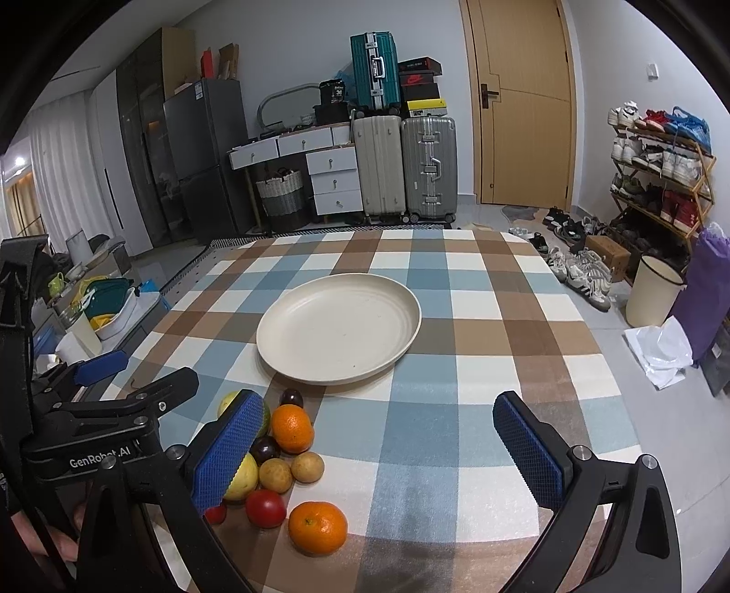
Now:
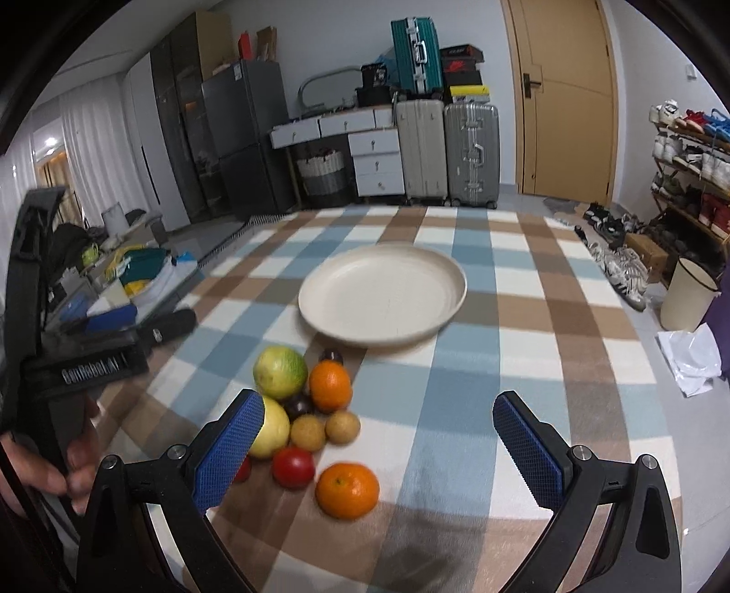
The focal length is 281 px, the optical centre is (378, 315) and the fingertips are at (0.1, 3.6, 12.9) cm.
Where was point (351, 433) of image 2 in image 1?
[315, 473]
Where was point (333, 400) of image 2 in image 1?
[295, 442]
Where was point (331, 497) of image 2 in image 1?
[302, 536]
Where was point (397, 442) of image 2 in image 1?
[360, 478]
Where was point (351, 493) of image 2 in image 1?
[320, 531]
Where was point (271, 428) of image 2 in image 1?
[241, 472]
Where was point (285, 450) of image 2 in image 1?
[255, 493]
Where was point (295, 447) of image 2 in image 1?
[265, 489]
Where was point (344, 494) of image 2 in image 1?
[314, 532]
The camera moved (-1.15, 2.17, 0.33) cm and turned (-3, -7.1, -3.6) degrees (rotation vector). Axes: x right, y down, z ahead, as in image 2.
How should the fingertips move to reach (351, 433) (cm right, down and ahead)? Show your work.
In image 1: (315, 473)
Lens distortion: too large to triangulate
Depth ~ 19.8 cm
Right of the camera ~ -2.1 cm
Down from the camera ~ 8.8 cm
Offset = (right, down, depth) - fingertips = (-2.1, 8.8, 19.8) - (0.1, 3.6, 12.9) = (-2.2, 5.2, 6.9) cm
Would the fingertips close on that exact spot? no
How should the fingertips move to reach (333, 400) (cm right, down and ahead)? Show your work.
In image 1: (295, 442)
Lens distortion: too large to triangulate
Depth ~ 21.5 cm
Right of the camera ~ -3.6 cm
Down from the camera ~ 6.8 cm
Offset = (right, down, depth) - fingertips = (-3.6, 6.8, 21.5) - (0.1, 3.6, 12.9) = (-3.7, 3.2, 8.6) cm
Would the fingertips close on that exact spot? no
